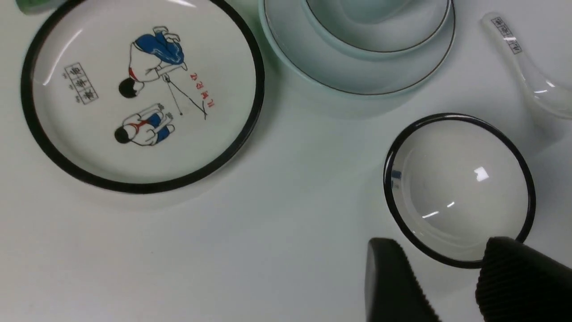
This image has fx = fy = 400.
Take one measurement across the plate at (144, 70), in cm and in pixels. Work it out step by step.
Actual size ~ 18.6 cm
Edge pixels: (21, 96), (262, 96)
Apparent size = 262 - 21 = 241 px
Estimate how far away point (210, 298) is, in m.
0.308
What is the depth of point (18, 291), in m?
0.297
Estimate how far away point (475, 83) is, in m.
0.384
